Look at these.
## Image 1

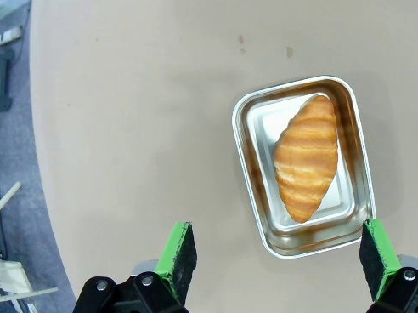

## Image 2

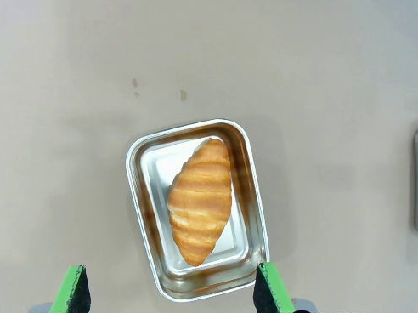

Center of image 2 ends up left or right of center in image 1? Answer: Right.
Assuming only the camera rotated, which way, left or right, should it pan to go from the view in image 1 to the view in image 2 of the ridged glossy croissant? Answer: Right.
